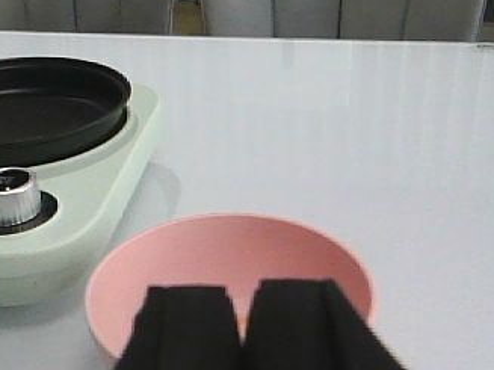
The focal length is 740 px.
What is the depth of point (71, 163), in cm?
45.6
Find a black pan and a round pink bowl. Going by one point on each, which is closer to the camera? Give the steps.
Black pan: at (9, 112), depth: about 54.5 cm
Round pink bowl: at (231, 251), depth: about 39.1 cm
Comparison: 39.1 < 54.5
Answer: round pink bowl
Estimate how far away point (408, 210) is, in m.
0.521
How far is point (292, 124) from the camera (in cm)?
66.3
